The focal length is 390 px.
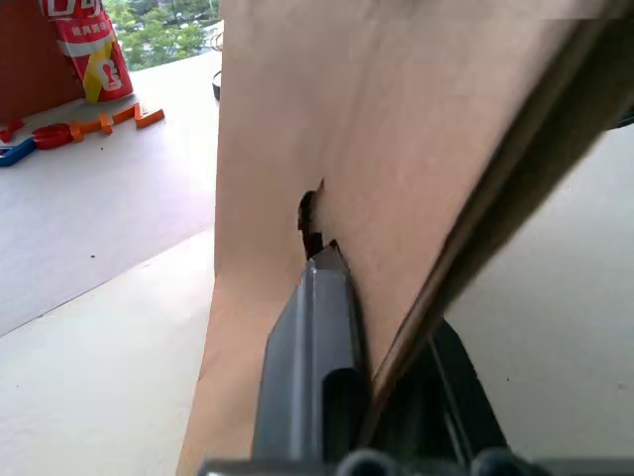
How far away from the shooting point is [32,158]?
13.22 inches

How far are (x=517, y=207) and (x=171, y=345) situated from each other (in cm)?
13.2

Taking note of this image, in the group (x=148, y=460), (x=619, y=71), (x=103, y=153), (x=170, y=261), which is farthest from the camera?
(x=103, y=153)

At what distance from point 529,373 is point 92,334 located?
168 millimetres

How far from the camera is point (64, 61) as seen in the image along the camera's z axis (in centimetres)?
41.5

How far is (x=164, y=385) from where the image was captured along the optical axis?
137 mm

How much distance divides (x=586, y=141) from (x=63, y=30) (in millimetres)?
479

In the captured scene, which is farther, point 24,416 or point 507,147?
point 24,416

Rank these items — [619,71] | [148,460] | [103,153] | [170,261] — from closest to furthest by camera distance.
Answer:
[619,71] < [148,460] < [170,261] < [103,153]

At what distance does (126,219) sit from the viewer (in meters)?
0.240

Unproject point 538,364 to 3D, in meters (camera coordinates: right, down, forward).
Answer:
(0.076, 0.041, 0.132)

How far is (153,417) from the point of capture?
0.128 meters

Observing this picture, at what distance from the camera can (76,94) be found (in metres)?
0.439

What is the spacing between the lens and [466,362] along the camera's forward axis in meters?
0.068

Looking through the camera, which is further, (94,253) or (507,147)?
(94,253)

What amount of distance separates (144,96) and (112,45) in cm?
5.8

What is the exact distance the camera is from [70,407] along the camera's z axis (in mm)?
136

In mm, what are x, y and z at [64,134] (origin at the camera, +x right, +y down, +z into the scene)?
(-226, -98, 350)

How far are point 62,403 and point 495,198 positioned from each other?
6.06 inches

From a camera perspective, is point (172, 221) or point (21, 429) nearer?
point (21, 429)

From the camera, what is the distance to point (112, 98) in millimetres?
428

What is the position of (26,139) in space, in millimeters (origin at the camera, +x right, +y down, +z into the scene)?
(-260, -94, 348)

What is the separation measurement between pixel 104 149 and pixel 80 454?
0.283 meters
